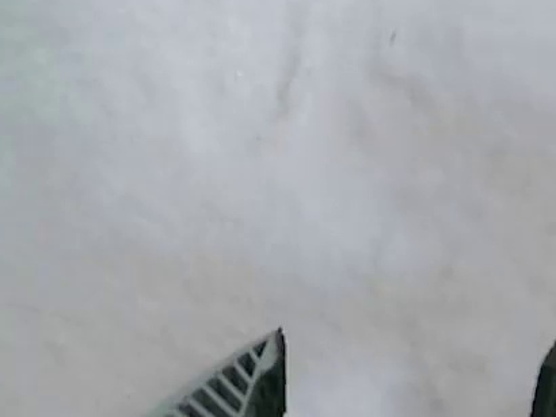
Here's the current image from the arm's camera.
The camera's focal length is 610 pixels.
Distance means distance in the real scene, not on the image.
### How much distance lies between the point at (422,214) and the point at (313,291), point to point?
Roughly 3.1 cm.

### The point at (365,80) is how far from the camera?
About 14.3 cm.

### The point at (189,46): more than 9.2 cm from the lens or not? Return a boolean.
True

